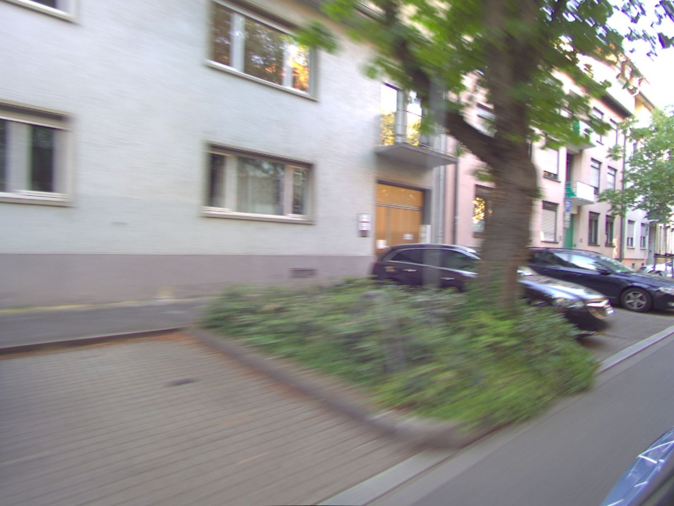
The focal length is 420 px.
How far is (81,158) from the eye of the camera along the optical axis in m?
7.16

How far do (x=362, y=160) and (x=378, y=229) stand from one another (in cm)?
221

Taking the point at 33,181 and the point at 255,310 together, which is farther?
the point at 33,181

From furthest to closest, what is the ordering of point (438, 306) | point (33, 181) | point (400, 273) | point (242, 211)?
point (33, 181), point (242, 211), point (400, 273), point (438, 306)

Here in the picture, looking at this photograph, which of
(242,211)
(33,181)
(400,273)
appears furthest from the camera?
(33,181)

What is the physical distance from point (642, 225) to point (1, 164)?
38.6 meters

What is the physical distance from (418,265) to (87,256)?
20.6ft

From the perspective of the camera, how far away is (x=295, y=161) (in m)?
10.6

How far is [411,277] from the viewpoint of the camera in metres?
8.67

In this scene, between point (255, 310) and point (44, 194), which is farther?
point (44, 194)

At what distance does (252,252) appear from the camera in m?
9.60

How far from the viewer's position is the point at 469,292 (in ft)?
16.5

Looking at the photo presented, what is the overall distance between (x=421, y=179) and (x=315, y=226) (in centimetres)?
481

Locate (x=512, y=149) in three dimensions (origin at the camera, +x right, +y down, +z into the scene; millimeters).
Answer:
(1899, -1076, 4608)

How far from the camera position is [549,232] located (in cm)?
2129

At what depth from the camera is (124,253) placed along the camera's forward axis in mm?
7693

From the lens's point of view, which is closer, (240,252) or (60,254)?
(60,254)

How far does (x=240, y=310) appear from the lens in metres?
6.01

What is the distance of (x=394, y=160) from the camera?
42.7ft

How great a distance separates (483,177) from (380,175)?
709 cm

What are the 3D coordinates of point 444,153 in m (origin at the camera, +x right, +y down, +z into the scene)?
(1.05, -0.93, 4.12)

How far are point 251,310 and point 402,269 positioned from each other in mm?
3983

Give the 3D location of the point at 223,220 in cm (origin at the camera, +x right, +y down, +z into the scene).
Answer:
(-251, -69, 913)
